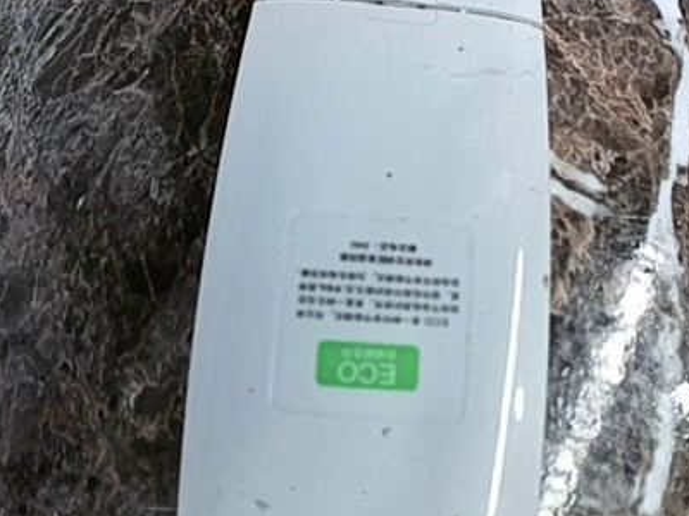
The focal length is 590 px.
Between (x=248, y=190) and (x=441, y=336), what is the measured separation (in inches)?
1.46

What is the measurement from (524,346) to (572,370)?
0.074 ft

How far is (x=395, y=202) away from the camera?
90 mm

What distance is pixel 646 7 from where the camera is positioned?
0.123 m

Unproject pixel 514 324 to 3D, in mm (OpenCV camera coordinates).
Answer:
(25, 10, 86)

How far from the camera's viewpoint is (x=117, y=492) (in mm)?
96

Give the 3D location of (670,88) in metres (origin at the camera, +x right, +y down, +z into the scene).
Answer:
(0.073, -0.040, 0.117)

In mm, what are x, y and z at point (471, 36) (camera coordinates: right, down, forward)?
(22, -40, 99)

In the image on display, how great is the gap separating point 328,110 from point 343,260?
0.084ft

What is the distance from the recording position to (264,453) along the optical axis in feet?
0.264

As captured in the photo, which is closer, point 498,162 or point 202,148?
point 498,162

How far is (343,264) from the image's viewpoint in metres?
0.088

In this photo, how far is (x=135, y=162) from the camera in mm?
112

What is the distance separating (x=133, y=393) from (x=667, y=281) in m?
0.104

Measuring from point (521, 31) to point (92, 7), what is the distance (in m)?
0.096

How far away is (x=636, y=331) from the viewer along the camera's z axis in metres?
0.103

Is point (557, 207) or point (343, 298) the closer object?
point (343, 298)

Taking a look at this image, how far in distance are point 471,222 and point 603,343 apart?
0.038 meters

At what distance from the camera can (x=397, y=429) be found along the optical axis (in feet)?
0.267

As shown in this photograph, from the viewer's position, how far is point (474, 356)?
8.4cm

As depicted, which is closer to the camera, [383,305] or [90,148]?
[383,305]
